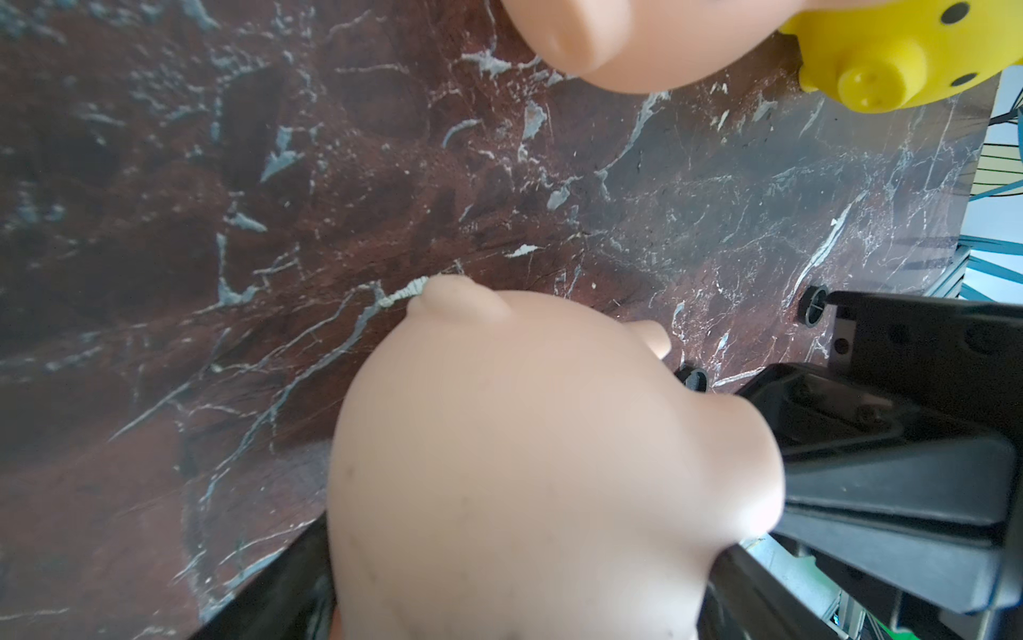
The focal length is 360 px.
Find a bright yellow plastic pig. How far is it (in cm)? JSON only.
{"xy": [893, 56], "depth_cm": 16.1}
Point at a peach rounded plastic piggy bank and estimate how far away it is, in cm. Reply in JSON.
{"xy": [613, 489], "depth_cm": 6.7}
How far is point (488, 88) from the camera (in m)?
0.135
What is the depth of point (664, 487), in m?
0.069
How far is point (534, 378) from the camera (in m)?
0.073
